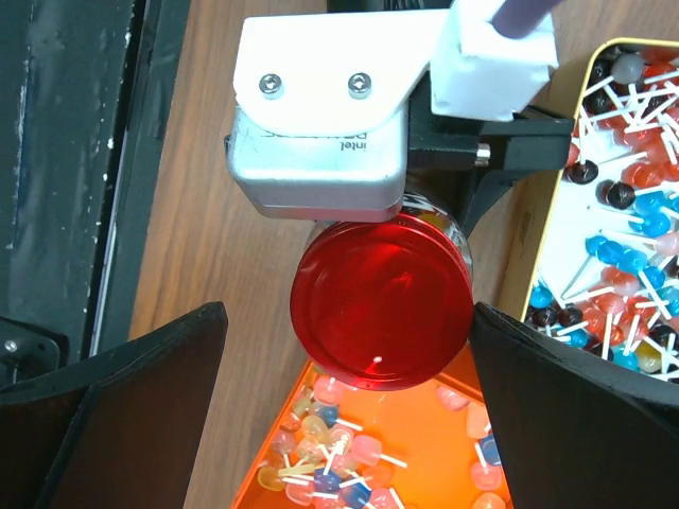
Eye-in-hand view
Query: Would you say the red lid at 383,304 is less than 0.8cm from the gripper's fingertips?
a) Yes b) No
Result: b
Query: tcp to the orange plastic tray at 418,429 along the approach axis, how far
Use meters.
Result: 0.017m.
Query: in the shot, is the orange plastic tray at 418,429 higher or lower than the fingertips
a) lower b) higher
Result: a
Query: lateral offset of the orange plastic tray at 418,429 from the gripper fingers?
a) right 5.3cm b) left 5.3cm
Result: a
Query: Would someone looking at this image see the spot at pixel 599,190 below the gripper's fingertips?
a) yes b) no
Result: b
